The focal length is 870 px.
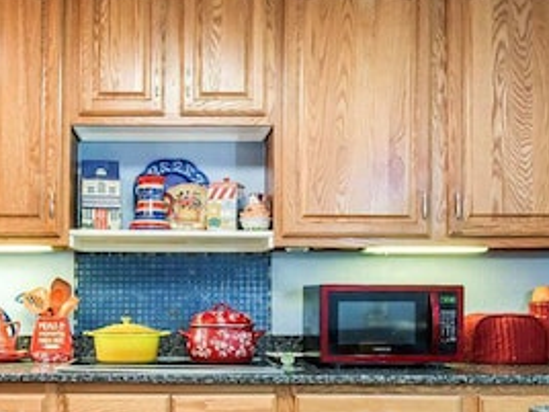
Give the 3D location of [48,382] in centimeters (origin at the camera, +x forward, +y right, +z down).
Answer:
(268, -72, 56)

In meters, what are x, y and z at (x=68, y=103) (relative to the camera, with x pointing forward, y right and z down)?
(3.02, -0.72, -0.36)

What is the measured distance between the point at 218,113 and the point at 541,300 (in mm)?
1400

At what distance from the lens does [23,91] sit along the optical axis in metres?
2.99

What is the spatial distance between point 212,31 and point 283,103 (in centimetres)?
36

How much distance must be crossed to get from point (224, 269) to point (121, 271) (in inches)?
15.6

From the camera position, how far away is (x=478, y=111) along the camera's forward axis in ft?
10.3

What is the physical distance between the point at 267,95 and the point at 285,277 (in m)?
0.73

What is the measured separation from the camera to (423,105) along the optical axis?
313cm

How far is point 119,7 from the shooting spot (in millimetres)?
3070

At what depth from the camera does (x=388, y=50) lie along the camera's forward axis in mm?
3136

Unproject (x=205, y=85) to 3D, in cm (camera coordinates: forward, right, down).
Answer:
(307, -24, -42)

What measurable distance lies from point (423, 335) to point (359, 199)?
52 centimetres

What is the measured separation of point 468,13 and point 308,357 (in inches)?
53.5

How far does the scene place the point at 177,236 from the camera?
308 centimetres

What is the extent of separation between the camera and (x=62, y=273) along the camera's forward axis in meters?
3.27

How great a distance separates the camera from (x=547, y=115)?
316 centimetres

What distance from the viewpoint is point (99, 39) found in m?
3.05
